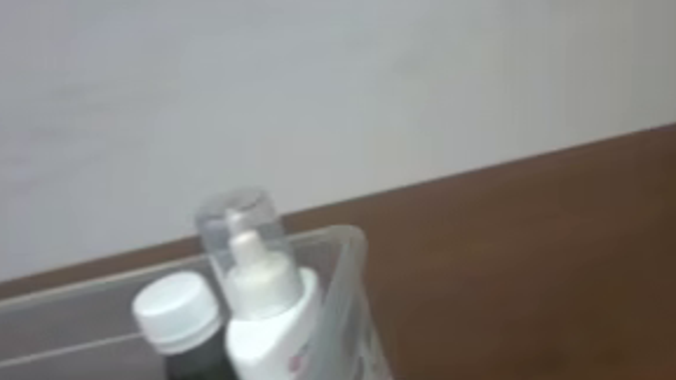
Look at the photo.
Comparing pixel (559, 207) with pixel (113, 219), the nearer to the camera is pixel (559, 207).
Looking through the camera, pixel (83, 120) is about 69cm away.
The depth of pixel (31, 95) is 69cm.
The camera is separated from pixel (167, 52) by 65cm.
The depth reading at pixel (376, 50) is 62cm.
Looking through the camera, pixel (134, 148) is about 69cm away.
